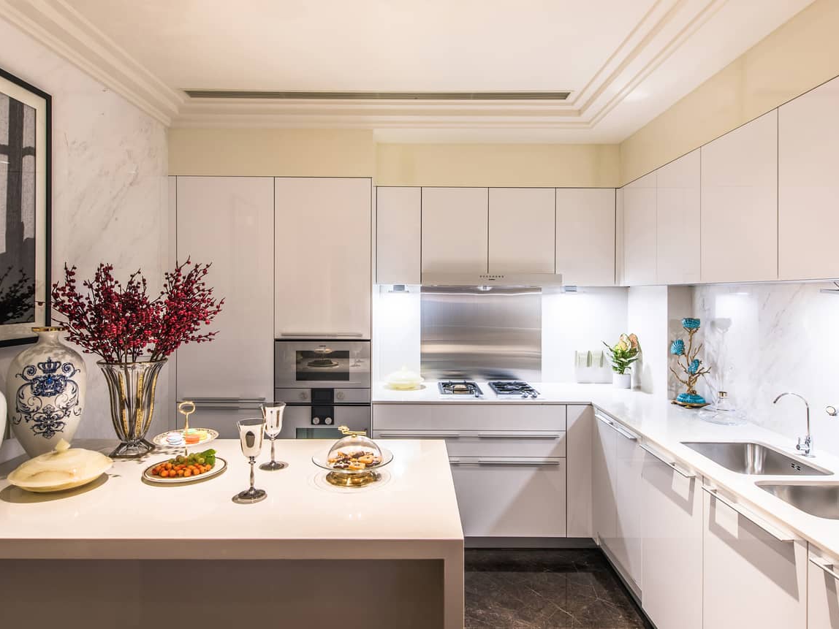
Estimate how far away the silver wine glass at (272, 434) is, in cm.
164.0
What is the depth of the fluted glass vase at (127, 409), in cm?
182.4
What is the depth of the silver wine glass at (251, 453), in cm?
150.4
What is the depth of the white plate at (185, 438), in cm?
198.1
